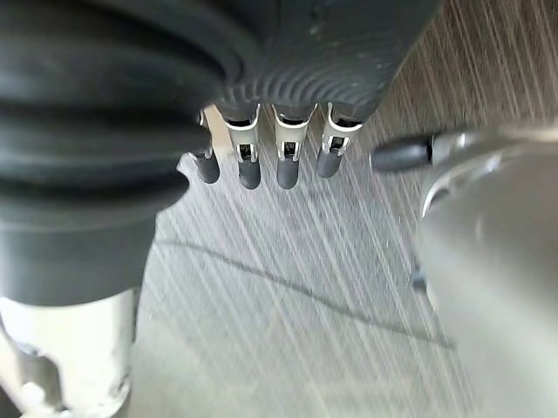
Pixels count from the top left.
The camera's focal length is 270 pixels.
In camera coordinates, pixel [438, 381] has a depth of 731 millimetres.
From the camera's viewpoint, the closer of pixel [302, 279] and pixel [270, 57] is pixel [270, 57].
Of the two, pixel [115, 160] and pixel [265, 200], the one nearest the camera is pixel [115, 160].
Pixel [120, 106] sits 49 millimetres from the camera.
